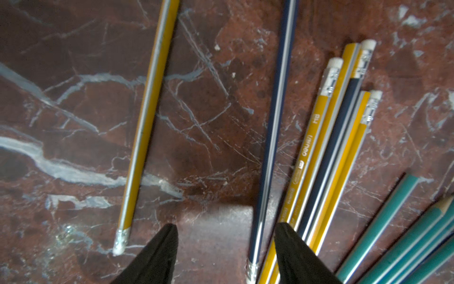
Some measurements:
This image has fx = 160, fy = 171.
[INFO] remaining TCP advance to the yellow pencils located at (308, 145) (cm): 2.2
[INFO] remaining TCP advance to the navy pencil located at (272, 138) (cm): 2.5
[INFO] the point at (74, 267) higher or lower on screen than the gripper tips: lower
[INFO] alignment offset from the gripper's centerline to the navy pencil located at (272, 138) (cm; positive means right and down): (2.8, -4.6)
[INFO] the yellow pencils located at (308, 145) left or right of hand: right
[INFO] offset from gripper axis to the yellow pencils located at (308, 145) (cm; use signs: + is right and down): (5.0, -4.3)
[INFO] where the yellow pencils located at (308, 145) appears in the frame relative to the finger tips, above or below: above
